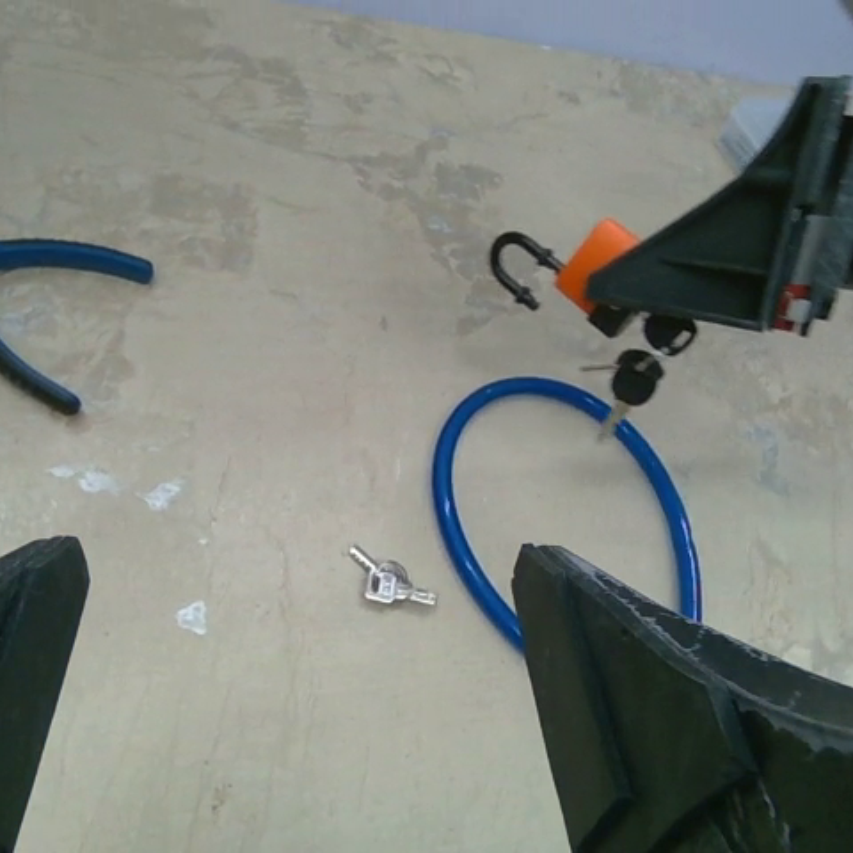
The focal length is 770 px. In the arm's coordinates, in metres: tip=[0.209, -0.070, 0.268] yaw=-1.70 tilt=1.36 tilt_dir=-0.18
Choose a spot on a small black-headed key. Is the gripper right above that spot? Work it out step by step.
Small black-headed key: pixel (638, 368)
Spot straight below the gripper: (188, 741)
Error right in the image: about 0.197 m
Error up in the image: about 0.167 m
Image right, in the arm's axes = (cos(yaw), sin(yaw)) = (cos(-1.70), sin(-1.70)) = (-0.129, -0.992)
Image up, in the arm's axes = (-sin(yaw), cos(yaw)) = (0.992, -0.129)
Move = error right * image right + error up * image up = 0.197 * (-0.129, -0.992) + 0.167 * (0.992, -0.129) = (0.140, -0.217) m
Target = tip + move = (0.209, -0.070) + (0.140, -0.217) = (0.349, -0.287) m
Length of the move = sqrt(0.140^2 + (-0.217)^2) = 0.258 m
Lined up (within 0.02 m)? 0.258 >= 0.02, so no
